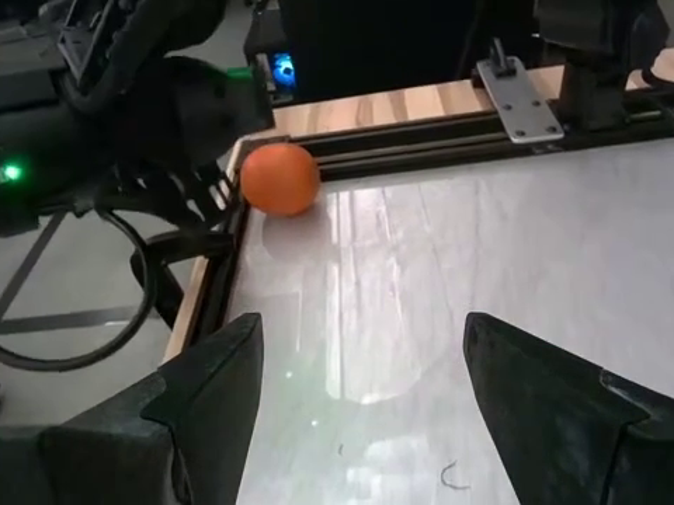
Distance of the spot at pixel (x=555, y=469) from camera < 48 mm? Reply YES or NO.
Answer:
NO
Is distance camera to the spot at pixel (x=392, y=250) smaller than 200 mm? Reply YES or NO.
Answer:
NO
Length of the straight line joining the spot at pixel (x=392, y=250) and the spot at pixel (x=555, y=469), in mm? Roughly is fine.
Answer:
They're about 343 mm apart.
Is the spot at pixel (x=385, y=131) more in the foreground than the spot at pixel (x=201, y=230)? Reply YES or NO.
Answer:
NO
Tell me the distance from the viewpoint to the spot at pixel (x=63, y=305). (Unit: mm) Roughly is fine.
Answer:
About 1654 mm.
